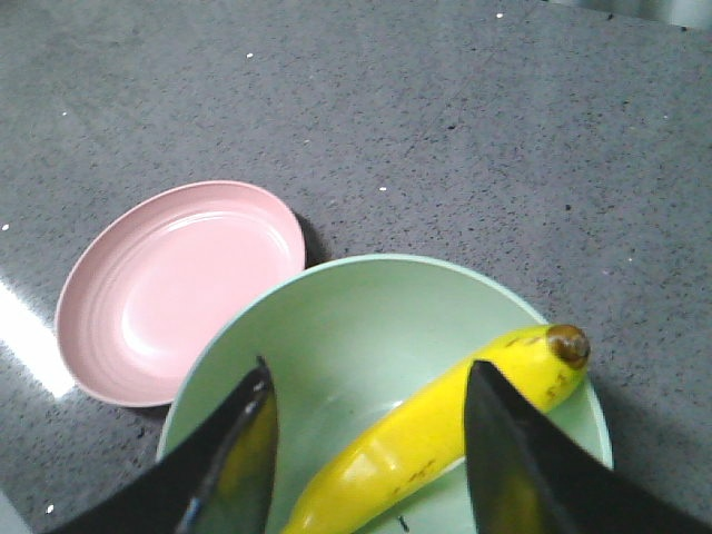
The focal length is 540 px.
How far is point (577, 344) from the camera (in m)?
0.215
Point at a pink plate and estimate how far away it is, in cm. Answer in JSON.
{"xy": [181, 261], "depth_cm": 44.4}
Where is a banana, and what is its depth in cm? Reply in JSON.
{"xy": [412, 445], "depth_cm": 26.3}
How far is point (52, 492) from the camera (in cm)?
35.5
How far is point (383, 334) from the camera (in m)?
0.320
